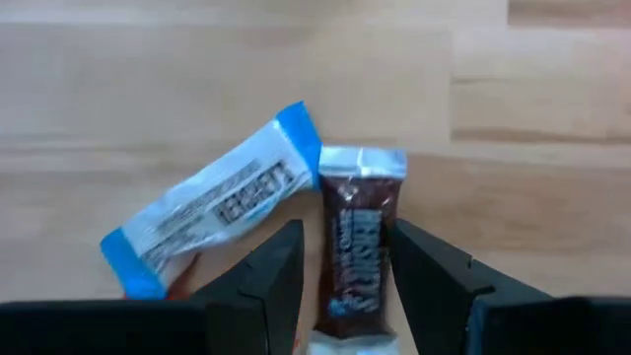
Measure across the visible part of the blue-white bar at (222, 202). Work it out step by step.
Actual size: about 9.4 cm
Edge pixels: (117, 276), (317, 136)
Size in pixels = sqrt((317 - 117)^2 + (276 - 136)^2) = 244 px
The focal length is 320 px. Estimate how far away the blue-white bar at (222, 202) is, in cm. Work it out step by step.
Distance = focal length * actual size / size in pixels = 320 * 9.4 / 244 = 12.3 cm
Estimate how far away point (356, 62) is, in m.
0.135
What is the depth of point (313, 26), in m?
0.136
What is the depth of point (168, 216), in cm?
11.9
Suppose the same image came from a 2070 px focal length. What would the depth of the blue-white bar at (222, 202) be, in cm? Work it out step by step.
Distance = focal length * actual size / size in pixels = 2070 * 9.4 / 244 = 79.7 cm
